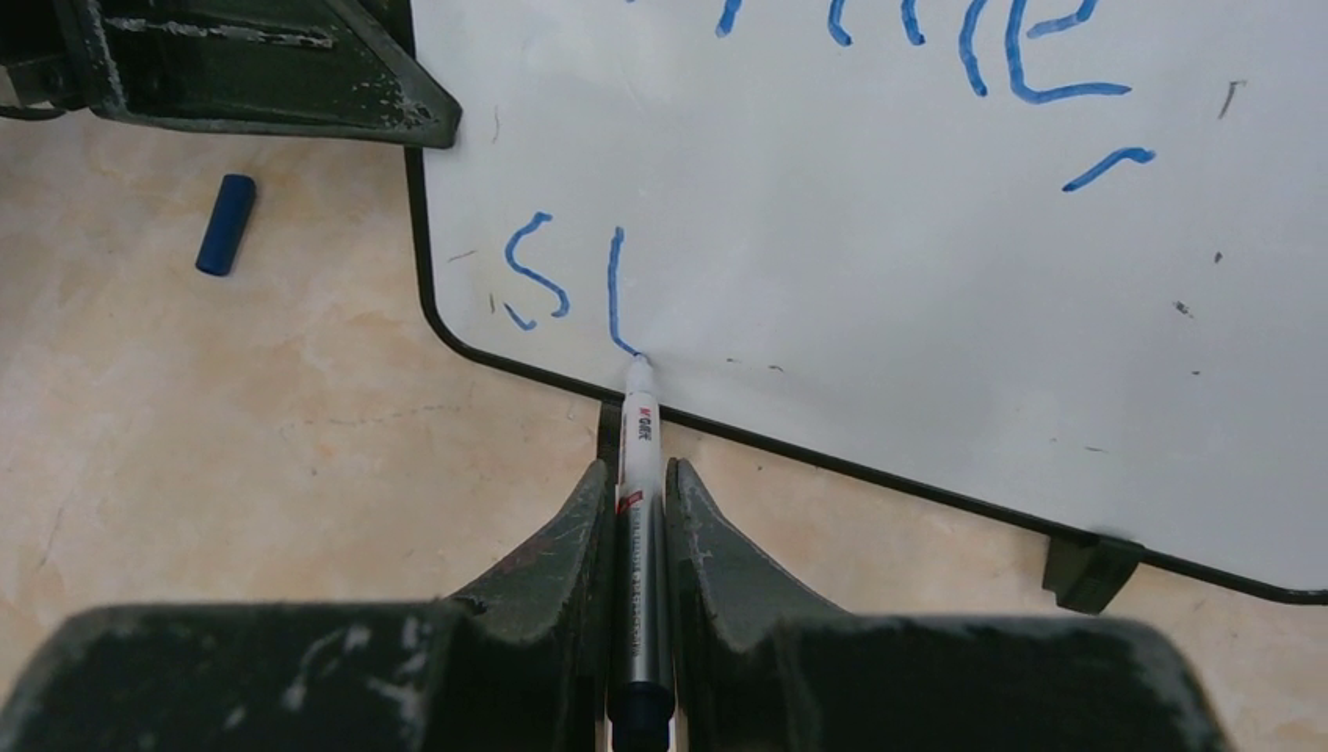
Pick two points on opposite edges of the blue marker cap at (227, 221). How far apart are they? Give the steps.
True span: about 4.2 cm
Endpoints: (211, 273), (242, 176)
Span in the image = sqrt((242 - 211)^2 + (273 - 176)^2) = 102 px
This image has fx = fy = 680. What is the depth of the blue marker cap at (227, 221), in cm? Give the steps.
Distance = focal length * true span / span in the image = 680 * 4.2 / 102 = 28.0 cm
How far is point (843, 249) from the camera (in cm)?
18.3
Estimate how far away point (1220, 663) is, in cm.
22.3
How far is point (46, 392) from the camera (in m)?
0.258
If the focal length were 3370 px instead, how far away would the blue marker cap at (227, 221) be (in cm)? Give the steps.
Distance = focal length * true span / span in the image = 3370 * 4.2 / 102 = 138.8 cm
